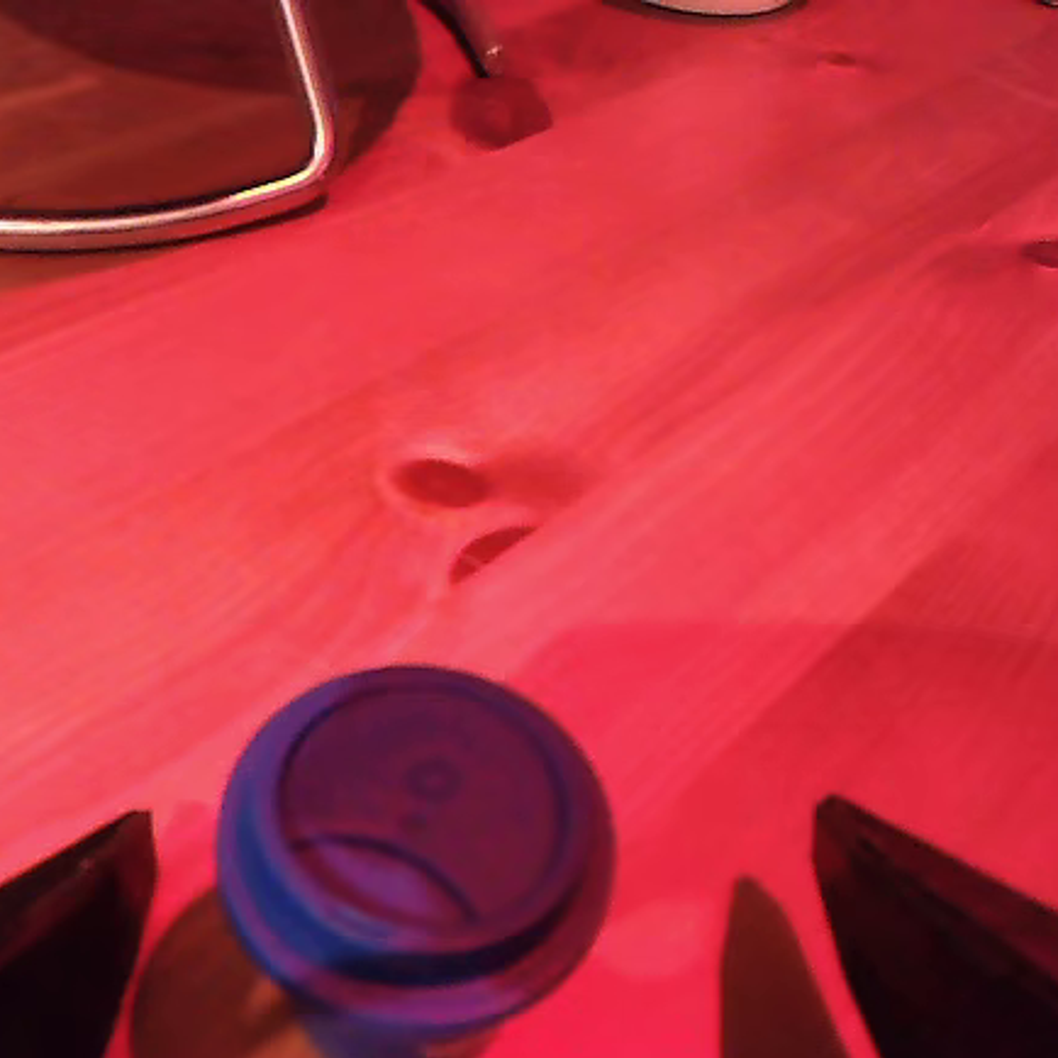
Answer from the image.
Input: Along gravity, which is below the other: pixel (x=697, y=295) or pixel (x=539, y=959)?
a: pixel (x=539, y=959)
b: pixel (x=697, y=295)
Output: b: pixel (x=697, y=295)
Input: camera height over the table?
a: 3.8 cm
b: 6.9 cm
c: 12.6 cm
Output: c: 12.6 cm
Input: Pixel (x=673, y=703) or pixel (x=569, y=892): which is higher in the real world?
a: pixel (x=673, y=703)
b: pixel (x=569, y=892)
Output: b: pixel (x=569, y=892)
